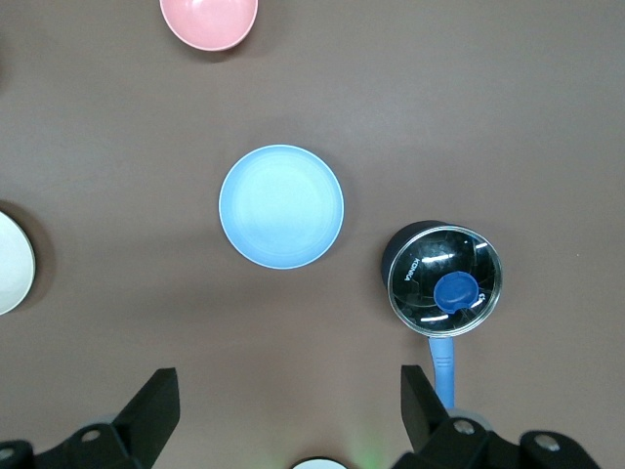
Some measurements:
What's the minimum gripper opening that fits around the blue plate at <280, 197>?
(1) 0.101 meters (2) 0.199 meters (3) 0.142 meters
2
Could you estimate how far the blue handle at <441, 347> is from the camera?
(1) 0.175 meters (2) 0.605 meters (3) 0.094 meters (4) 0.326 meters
2
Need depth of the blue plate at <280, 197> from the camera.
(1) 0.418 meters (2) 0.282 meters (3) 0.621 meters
3
